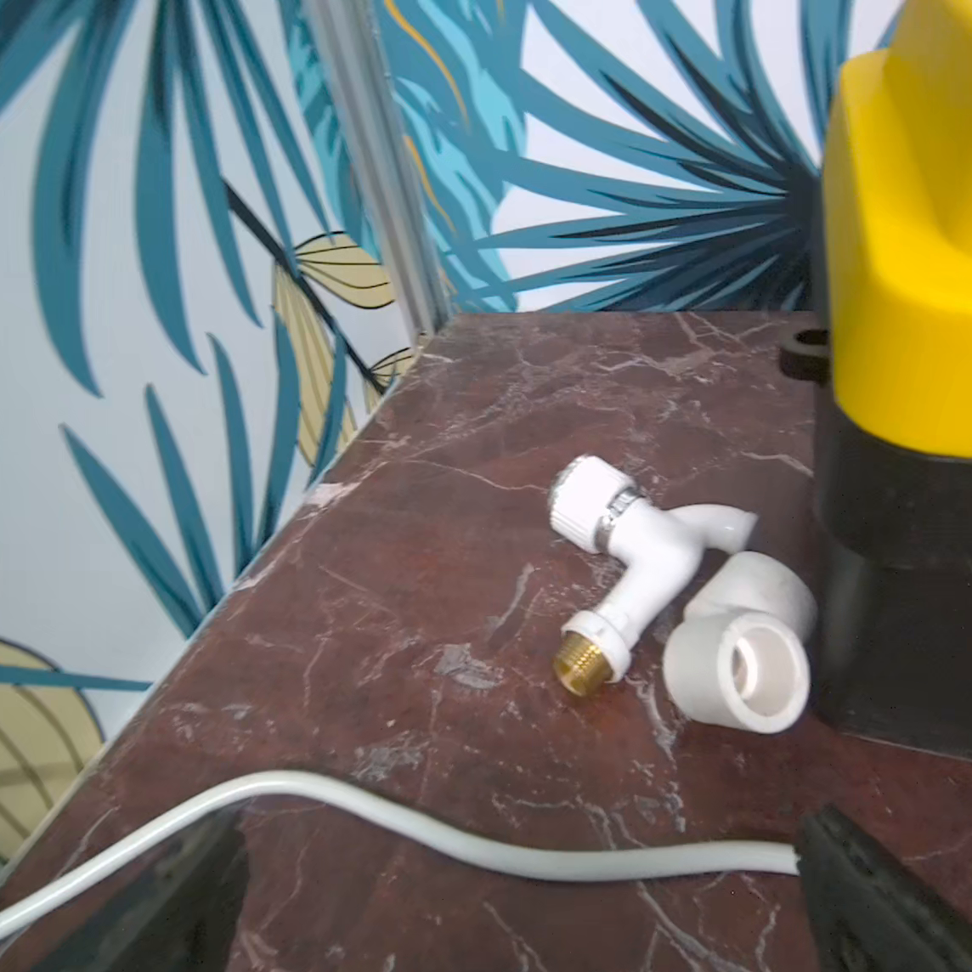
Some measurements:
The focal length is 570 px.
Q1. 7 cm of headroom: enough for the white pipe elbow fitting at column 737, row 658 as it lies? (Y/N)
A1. Y.

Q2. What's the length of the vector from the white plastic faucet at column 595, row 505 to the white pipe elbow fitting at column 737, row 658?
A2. 8.7 cm.

